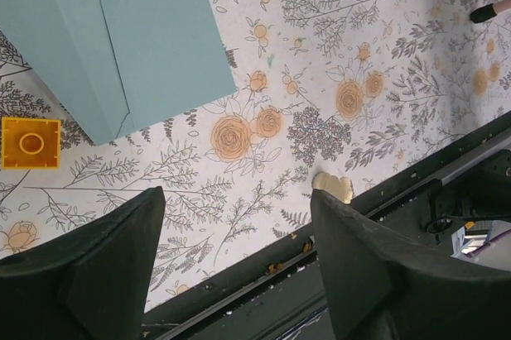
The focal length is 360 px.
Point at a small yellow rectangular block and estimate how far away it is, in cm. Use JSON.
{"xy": [31, 135], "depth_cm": 22.1}
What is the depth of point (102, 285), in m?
0.084
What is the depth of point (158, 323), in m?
0.303
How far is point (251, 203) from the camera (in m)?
0.332
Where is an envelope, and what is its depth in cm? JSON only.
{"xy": [101, 11], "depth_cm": 25.1}
